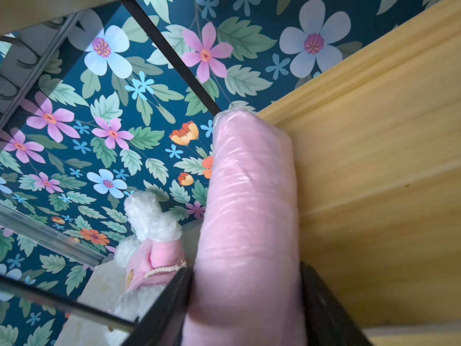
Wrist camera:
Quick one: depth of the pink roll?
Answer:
7.6 cm
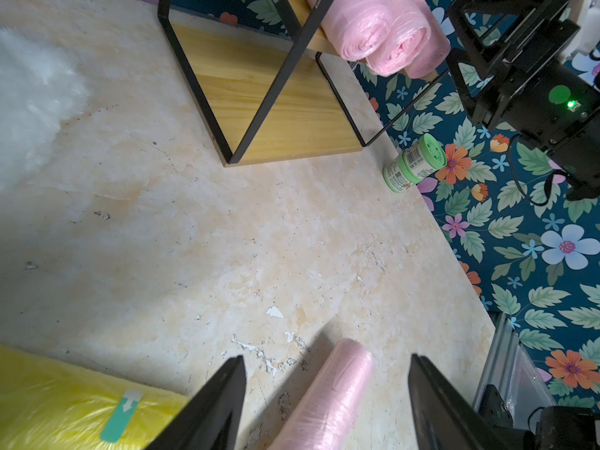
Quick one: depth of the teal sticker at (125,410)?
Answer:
15.3 cm
